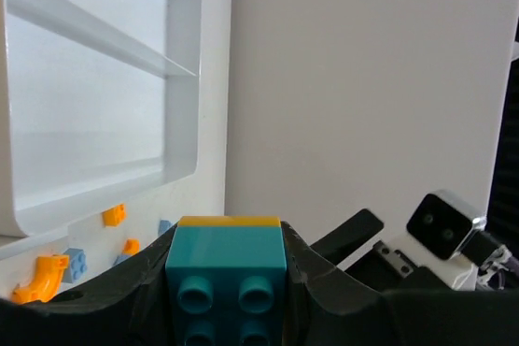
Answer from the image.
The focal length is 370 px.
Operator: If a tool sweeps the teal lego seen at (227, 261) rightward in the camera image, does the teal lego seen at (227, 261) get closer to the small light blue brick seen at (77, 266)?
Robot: no
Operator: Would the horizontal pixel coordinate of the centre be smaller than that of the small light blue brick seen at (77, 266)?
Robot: no
